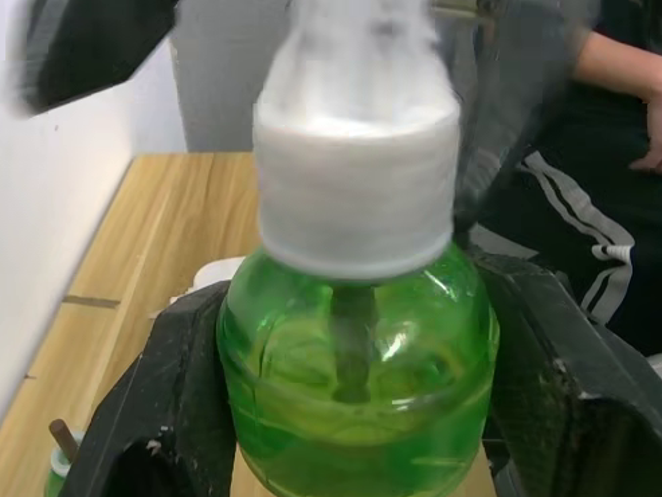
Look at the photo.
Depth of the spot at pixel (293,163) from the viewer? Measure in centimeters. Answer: about 6.1 cm
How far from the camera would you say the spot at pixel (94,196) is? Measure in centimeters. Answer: about 43.8 cm
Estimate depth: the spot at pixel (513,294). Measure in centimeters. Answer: about 7.5 cm
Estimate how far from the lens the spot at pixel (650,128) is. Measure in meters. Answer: about 0.691 m
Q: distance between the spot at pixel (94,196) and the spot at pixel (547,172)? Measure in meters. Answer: about 0.626 m
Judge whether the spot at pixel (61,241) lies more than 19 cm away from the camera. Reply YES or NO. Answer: YES
